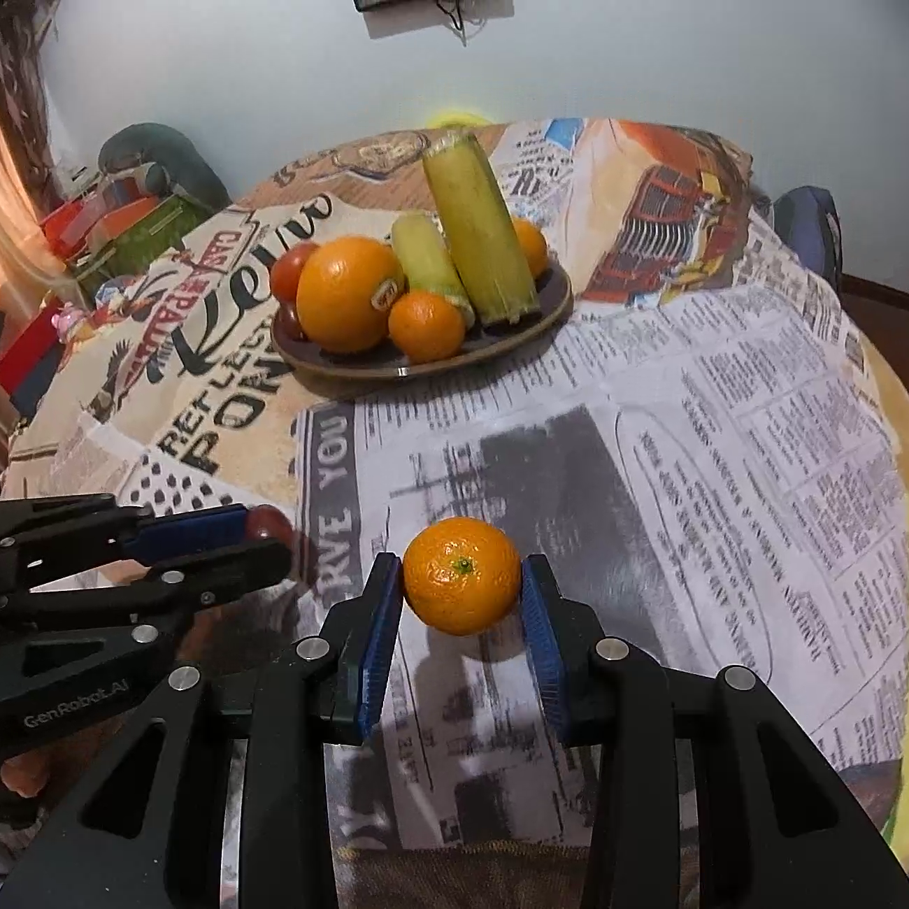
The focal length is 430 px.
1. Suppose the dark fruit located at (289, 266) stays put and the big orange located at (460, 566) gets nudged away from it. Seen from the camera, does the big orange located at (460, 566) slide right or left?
right
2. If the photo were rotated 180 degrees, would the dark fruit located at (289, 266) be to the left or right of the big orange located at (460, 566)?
right
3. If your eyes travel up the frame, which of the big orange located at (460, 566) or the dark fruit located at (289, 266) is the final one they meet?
the dark fruit
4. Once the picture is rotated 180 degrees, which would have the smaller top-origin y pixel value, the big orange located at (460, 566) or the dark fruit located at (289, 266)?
the big orange
